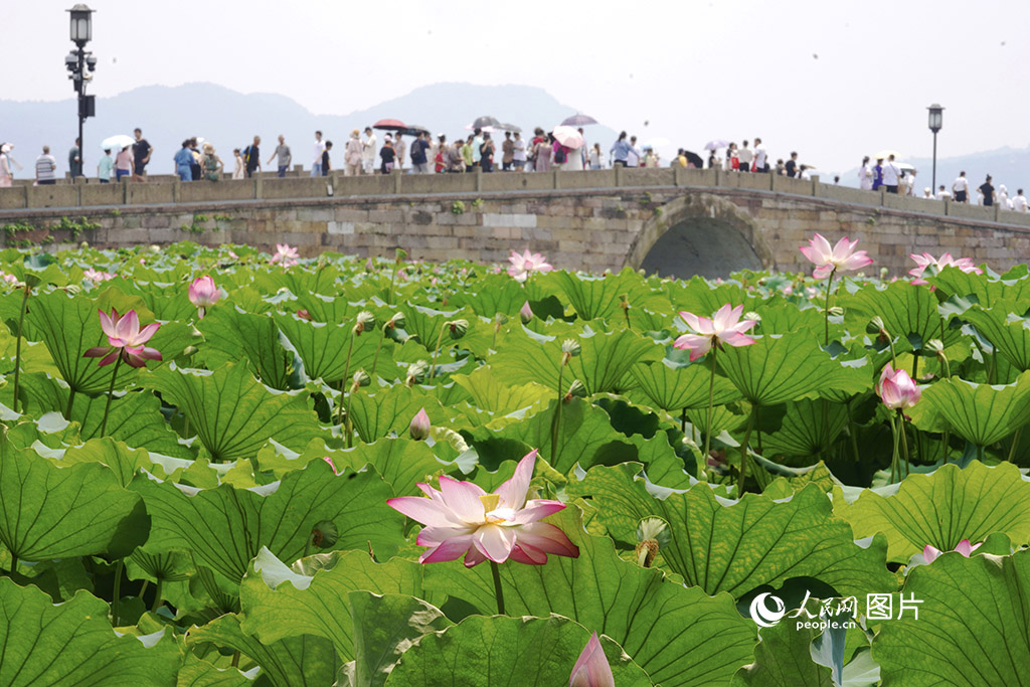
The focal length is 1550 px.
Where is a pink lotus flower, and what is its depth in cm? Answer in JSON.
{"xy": [485, 521], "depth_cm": 187.8}
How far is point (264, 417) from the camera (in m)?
2.85
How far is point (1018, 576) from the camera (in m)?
1.85
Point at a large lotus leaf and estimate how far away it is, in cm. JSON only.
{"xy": [739, 534], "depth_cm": 218.1}
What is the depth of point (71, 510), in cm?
221.2
